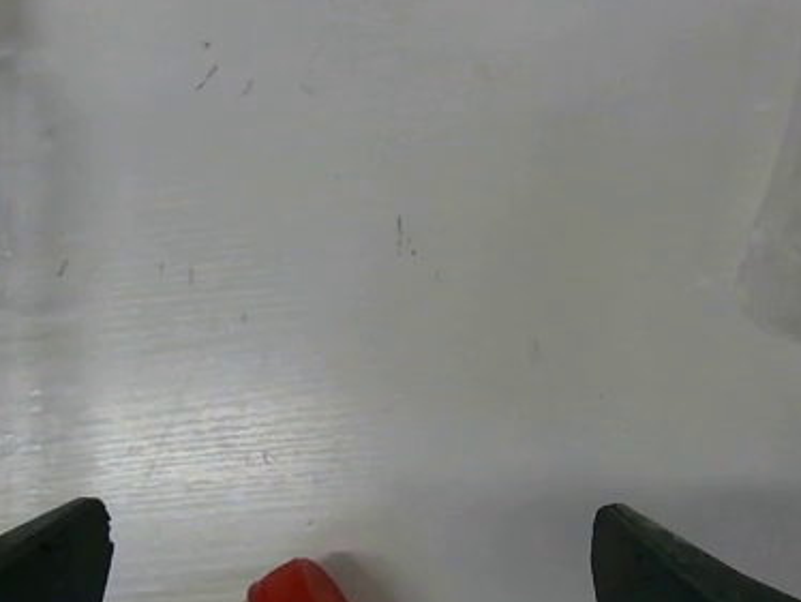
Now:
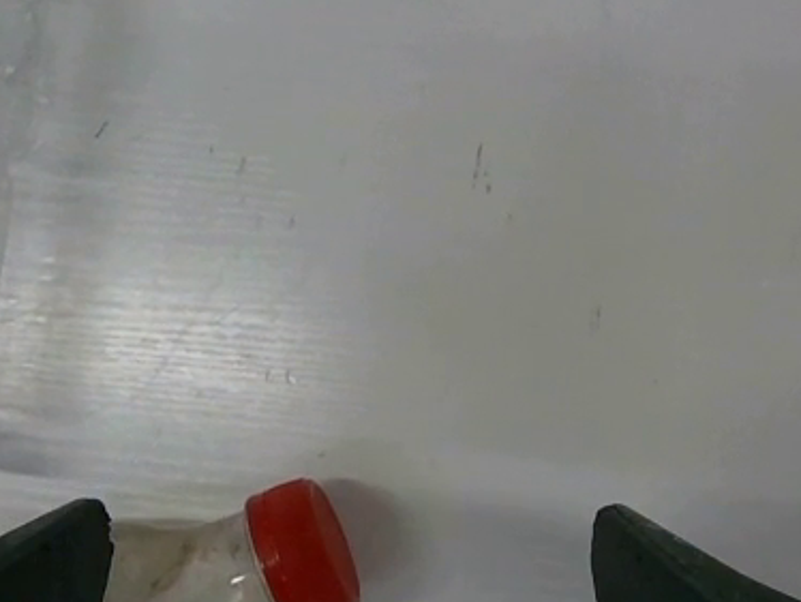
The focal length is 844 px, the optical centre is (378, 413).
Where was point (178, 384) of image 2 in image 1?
[168, 483]
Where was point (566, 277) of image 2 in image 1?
[500, 318]
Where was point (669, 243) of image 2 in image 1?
[586, 268]
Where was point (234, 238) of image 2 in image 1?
[196, 342]
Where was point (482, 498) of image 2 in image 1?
[465, 535]
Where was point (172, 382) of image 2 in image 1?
[162, 483]
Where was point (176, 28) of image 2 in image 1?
[113, 168]
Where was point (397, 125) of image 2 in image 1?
[322, 213]
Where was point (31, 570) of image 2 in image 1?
on the gripper
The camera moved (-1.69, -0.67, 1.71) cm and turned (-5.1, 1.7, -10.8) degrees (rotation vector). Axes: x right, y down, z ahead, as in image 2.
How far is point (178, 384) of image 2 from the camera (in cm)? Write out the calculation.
Match in image 1: (168, 483)
Lens distortion: small
Without the rotation = (168, 483) rotated by (5.1, -1.7, 10.8) degrees = (139, 365)
Disparity in x = 139 − 178 = -39 px
Pixels from centre = 139 − 378 = -239 px
Depth = (focal length × move right − pixels from centre × move ahead) / disparity = (844 × (-1.69) − (-239) × 1.71) / (-39) = (-1426.36 − (-408.69)) / (-39) = -1017.67 / (-39) = 26.1 cm
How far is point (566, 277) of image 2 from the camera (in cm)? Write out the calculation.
Match in image 1: (500, 318)
Lens distortion: small
Without the rotation = (500, 318) rotated by (5.1, -1.7, 10.8) degrees = (499, 265)
Disparity in x = 499 − 566 = -67 px
Pixels from centre = 499 − 378 = 121 px
Depth = (focal length × move right − pixels from centre × move ahead) / disparity = (844 × (-1.69) − 121 × 1.71) / (-67) = (-1426.36 − 206.91) / (-67) = -1633.27 / (-67) = 24.4 cm
